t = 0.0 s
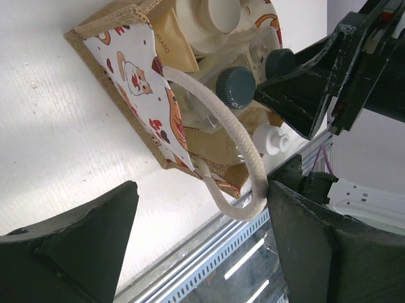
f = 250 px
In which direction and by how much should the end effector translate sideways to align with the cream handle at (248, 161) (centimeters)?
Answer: right: 2.5
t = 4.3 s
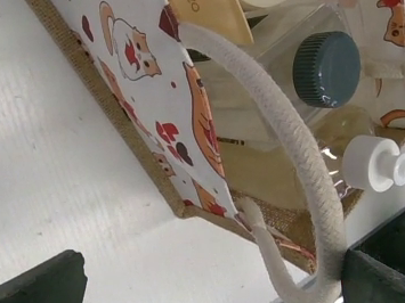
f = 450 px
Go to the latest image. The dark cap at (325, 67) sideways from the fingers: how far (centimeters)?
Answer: right: 4.9
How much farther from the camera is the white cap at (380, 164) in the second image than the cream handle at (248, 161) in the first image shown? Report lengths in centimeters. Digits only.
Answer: 10.2
